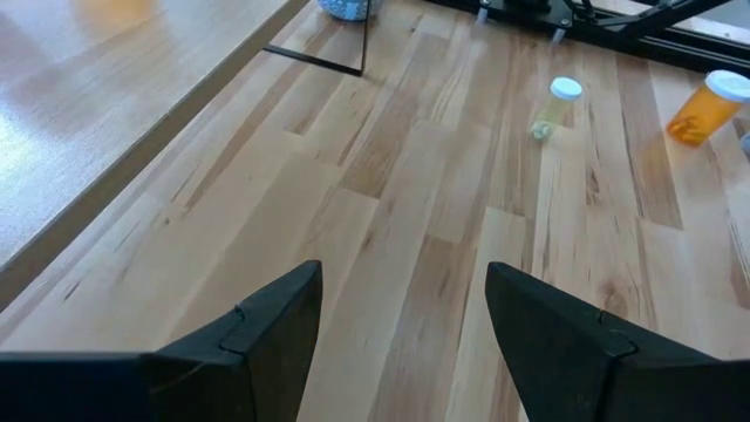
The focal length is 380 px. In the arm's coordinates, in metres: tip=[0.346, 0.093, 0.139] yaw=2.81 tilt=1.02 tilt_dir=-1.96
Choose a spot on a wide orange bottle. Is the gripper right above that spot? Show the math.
Wide orange bottle: at (720, 97)
Spot straight below the gripper: (371, 400)
Gap right in the picture ≈ 0.334 m
Gap up in the picture ≈ 0.263 m
Picture right, in the arm's axes = (cos(yaw), sin(yaw)) = (cos(2.81), sin(2.81)) = (-0.946, 0.326)
Picture up, in the arm's axes = (-sin(yaw), cos(yaw)) = (-0.326, -0.946)
Move = gap right * picture right + gap up * picture up = 0.334 * (-0.946, 0.326) + 0.263 * (-0.326, -0.946) = (-0.402, -0.140) m
New position = tip + move = (0.346, 0.093) + (-0.402, -0.140) = (-0.056, -0.047) m
Length of the move = sqrt((-0.402)^2 + (-0.140)^2) = 0.426 m
Lined up (within 0.02 m)? 0.426 >= 0.02, so no
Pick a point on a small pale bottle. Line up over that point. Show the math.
Small pale bottle: at (566, 89)
Spot straight below the gripper: (371, 400)
Gap right in the picture ≈ 0.168 m
Gap up in the picture ≈ 0.246 m
Picture right, in the arm's axes = (cos(yaw), sin(yaw)) = (cos(2.81), sin(2.81)) = (-0.946, 0.326)
Picture up, in the arm's axes = (-sin(yaw), cos(yaw)) = (-0.326, -0.946)
Move = gap right * picture right + gap up * picture up = 0.168 * (-0.946, 0.326) + 0.246 * (-0.326, -0.946) = (-0.239, -0.178) m
New position = tip + move = (0.346, 0.093) + (-0.239, -0.178) = (0.107, -0.085) m
Length of the move = sqrt((-0.239)^2 + (-0.178)^2) = 0.298 m
Lined up before the move (within 0.02 m)? 0.298 >= 0.02, so no
